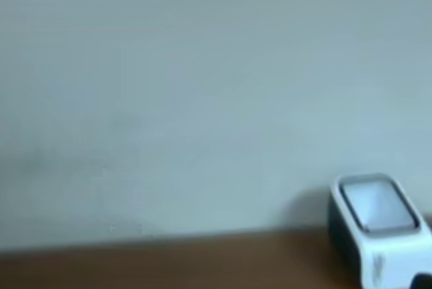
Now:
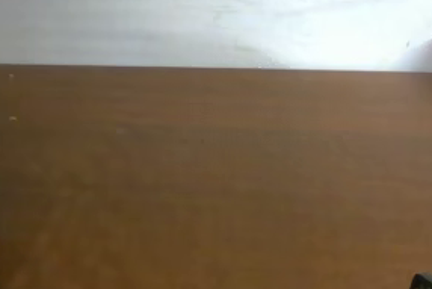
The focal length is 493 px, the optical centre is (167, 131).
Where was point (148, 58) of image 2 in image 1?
[34, 239]
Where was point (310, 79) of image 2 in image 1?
[189, 249]
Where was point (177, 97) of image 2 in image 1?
out of view
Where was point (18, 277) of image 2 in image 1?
out of view
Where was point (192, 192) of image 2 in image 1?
out of view
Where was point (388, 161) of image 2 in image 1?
out of view
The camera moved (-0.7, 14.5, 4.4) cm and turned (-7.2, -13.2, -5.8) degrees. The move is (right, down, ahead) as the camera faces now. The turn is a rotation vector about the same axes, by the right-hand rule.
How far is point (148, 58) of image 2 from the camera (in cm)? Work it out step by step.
Same point in image 1: (34, 239)
Lens distortion: small
Corrected for the turn = (34, 239) rotated by (7.2, 13.2, 5.8) degrees = (145, 165)
Parallax in y = 165 − 58 = 107 px
Pixels from centre = 165 − 131 = 34 px
Depth = (focal length × move down − pixels from centre × move ahead) ÷ parallax = (493 × 14.5 − 34 × 4.4) ÷ 107 = (7148.5 − 149.6) ÷ 107 = 6998.9 ÷ 107 = 65.4 cm
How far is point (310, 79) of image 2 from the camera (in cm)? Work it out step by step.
Same point in image 1: (189, 249)
Lens distortion: small
Corrected for the turn = (189, 249) rotated by (7.2, 13.2, 5.8) degrees = (295, 195)
Parallax in y = 195 − 79 = 116 px
Pixels from centre = 195 − 131 = 64 px
Depth = (focal length × move down − pixels from centre × move ahead) ÷ parallax = (493 × 14.5 − 64 × 4.4) ÷ 116 = (7148.5 − 281.6) ÷ 116 = 6866.9 ÷ 116 = 59.2 cm
